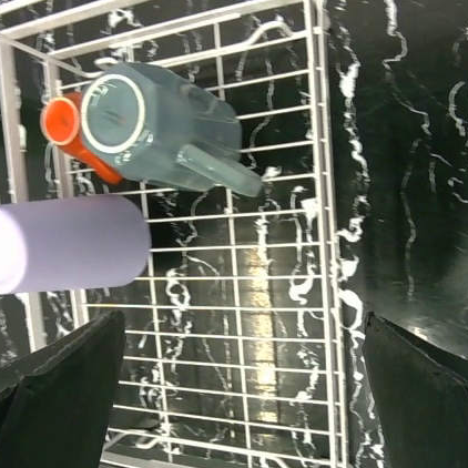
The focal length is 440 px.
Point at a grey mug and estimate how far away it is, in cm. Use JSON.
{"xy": [153, 121], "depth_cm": 25.9}
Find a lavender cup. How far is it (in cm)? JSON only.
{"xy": [53, 243], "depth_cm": 30.1}
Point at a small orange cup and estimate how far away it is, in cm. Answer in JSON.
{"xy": [67, 123], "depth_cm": 34.8}
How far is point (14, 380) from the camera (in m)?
0.09
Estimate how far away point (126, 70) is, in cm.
26.3
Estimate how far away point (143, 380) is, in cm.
47.3
